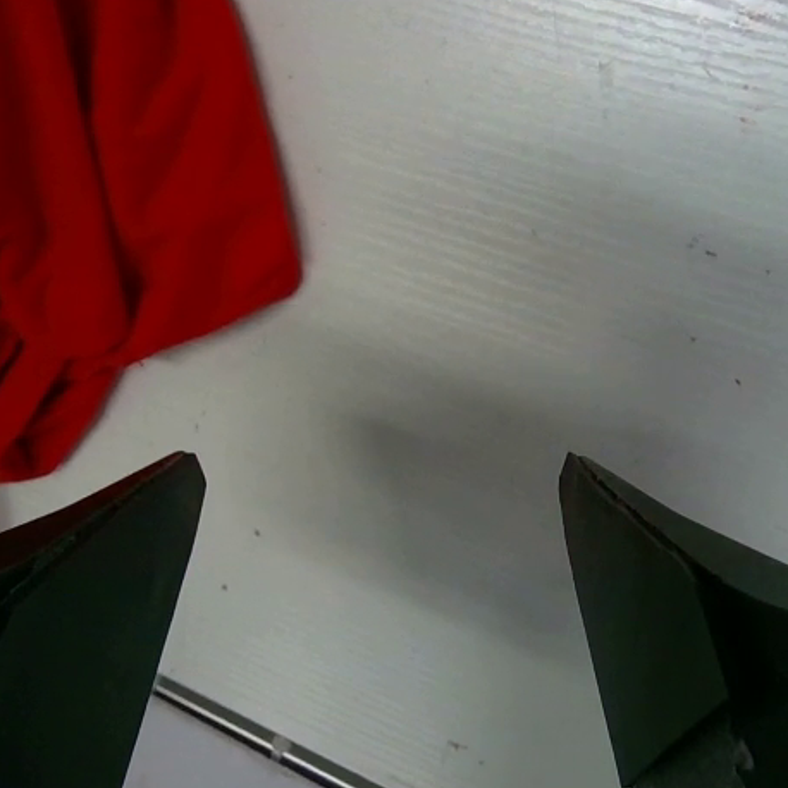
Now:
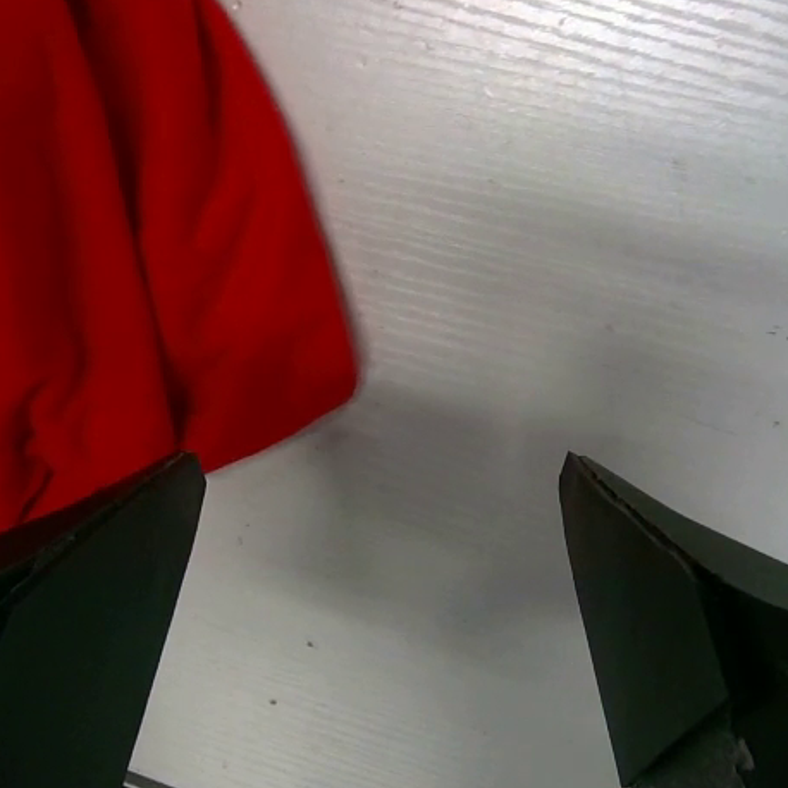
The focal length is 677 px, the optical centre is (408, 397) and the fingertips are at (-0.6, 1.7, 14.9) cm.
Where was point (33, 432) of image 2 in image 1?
out of view
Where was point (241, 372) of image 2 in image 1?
[189, 256]
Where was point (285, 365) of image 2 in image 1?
[230, 252]
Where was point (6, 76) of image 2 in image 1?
out of view
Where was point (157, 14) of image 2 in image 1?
out of view
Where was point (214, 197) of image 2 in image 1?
[164, 82]
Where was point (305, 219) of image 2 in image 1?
[252, 110]
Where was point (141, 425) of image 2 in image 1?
[94, 299]
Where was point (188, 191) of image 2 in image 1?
[137, 74]
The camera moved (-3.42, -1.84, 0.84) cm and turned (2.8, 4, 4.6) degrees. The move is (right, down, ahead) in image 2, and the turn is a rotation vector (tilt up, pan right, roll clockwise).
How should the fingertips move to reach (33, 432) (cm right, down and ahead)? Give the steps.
Same point in image 1: out of view, so can't triangulate
Estimated depth ~ 17.7 cm
Right of the camera = (x - centre x) * depth / focal length = (33 - 408) * 17.7 / 677 = -9.8 cm
Down from the camera = (y - centre y) * depth / focal length = (432 - 397) * 17.7 / 677 = 0.9 cm
From the fingertips = (right, down, depth) - fingertips = (-9.8, 0.9, 17.7) - (-0.6, 1.7, 14.9) = (-9.2, -0.8, 2.8) cm
Would the fingertips close on that exact spot? no
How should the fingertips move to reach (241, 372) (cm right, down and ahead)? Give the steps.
Same point in image 1: (189, 256)
Lens distortion: small
Without the rotation = (189, 256) rotated by (-2.8, -4, -4.6) degrees = (128, 307)
Shift in x = 128 - 241 = -113 px
Pixels from centre = 128 - 408 = -280 px
Depth = (focal length * move right - pixels from centre * move ahead) / shift = (677 * (-3.42) - (-280) * 0.84) / (-113) = (-2315.34 - (-235.2)) / (-113) = -2080.14 / (-113) = 18.4 cm
Right of the camera = (x - centre x) * depth / focal length = (241 - 408) * 18.4 / 677 = -4.5 cm
Down from the camera = (y - centre y) * depth / focal length = (372 - 397) * 18.4 / 677 = -0.7 cm
From the fingertips = (right, down, depth) - fingertips = (-4.5, -0.7, 18.4) - (-0.6, 1.7, 14.9) = (-3.9, -2.4, 3.5) cm
Would the fingertips close on that exact spot? no
